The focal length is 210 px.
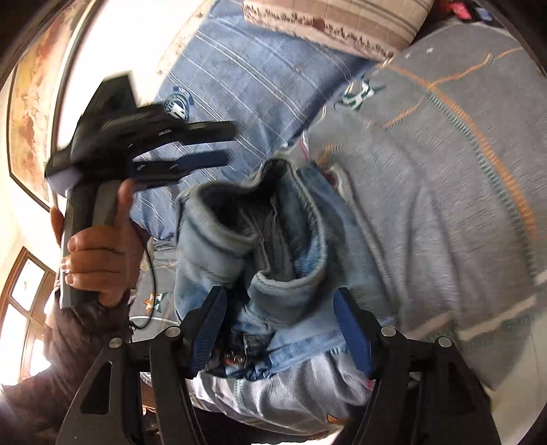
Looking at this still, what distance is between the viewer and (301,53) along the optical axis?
1.075ft

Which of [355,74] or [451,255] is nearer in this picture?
[451,255]

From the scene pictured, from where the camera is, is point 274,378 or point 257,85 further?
point 257,85

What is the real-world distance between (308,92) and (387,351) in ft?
1.558

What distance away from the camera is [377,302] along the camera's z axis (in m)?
0.120

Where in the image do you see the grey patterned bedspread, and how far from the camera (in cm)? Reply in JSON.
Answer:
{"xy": [444, 191], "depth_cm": 11.1}

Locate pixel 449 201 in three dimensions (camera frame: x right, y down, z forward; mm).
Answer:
(118, -21, 106)

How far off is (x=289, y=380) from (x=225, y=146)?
53.6 centimetres

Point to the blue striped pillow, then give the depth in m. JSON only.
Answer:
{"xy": [246, 85], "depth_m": 0.413}

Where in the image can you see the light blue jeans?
(273, 259)

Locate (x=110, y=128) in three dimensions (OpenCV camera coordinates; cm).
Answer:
(-13.2, -8.3, 11.4)

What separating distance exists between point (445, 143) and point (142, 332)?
0.793 metres

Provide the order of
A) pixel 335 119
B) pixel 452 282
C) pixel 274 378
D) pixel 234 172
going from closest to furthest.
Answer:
1. pixel 452 282
2. pixel 274 378
3. pixel 335 119
4. pixel 234 172

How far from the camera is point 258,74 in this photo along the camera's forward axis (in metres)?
0.387

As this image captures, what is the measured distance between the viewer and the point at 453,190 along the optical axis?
0.344ft

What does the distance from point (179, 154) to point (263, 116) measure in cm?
29.6

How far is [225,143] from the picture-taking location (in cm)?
51.3

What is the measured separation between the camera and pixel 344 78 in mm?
340

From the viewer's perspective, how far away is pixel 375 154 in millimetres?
184

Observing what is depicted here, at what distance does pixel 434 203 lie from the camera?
11.6 cm
